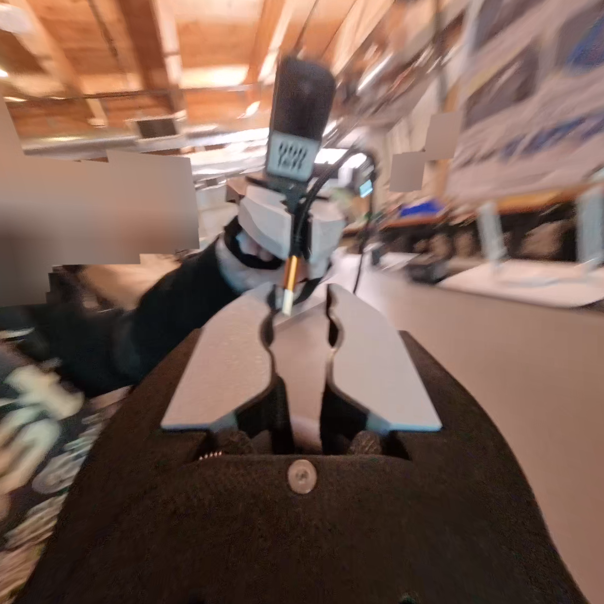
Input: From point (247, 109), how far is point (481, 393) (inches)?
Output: 229.7 in
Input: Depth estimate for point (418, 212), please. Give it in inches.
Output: 98.8 in
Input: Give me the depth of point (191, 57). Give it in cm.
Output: 362.0 cm
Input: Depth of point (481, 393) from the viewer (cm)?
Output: 23.5 cm
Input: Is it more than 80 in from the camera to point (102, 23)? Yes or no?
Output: Yes
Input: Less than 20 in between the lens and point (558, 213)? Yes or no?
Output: No
